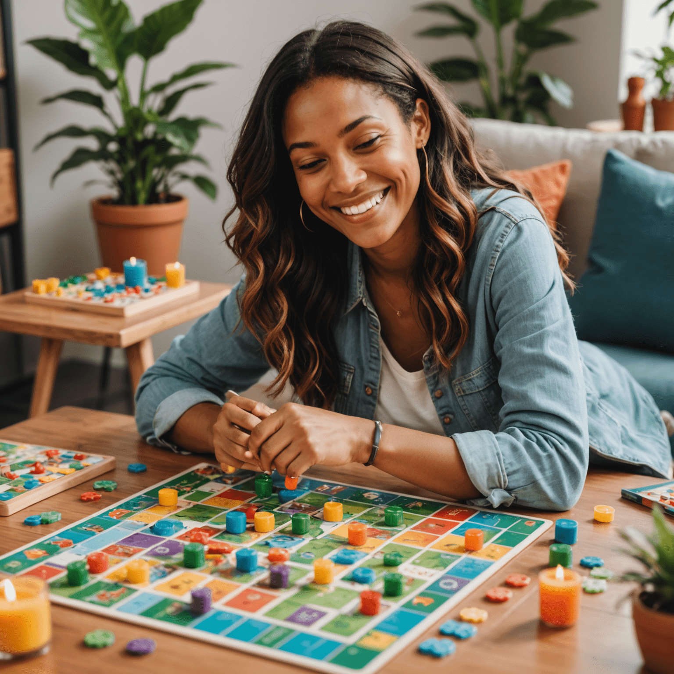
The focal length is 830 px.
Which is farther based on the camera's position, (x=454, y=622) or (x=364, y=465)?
(x=364, y=465)

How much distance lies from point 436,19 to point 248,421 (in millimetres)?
2712

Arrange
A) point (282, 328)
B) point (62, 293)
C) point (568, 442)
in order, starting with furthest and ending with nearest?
1. point (62, 293)
2. point (282, 328)
3. point (568, 442)

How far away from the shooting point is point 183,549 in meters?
1.07

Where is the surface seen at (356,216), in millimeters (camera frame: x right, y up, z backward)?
(34, 203, -1389)

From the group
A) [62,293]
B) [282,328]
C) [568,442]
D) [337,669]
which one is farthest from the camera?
[62,293]

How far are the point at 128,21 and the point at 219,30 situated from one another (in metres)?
0.59

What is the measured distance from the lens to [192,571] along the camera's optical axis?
1005 mm

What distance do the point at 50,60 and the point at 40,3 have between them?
274mm

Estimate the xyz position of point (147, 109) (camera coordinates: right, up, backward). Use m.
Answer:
(-0.75, 0.91, -3.28)

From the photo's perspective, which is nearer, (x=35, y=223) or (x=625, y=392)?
(x=625, y=392)

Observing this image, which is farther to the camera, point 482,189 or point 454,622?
point 482,189

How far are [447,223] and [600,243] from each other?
1.16 m

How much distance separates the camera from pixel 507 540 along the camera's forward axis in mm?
1096

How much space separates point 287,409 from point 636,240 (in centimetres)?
150

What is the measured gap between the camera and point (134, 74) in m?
3.80

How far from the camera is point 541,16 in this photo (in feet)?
10.1

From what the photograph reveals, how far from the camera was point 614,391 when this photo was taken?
170 centimetres

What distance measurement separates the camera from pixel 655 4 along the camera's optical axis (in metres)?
3.30

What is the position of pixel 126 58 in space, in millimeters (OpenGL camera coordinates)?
(-804, 1063, -3150)

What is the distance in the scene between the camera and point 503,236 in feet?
4.51

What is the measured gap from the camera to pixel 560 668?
0.82 metres

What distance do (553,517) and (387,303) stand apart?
1.78 ft
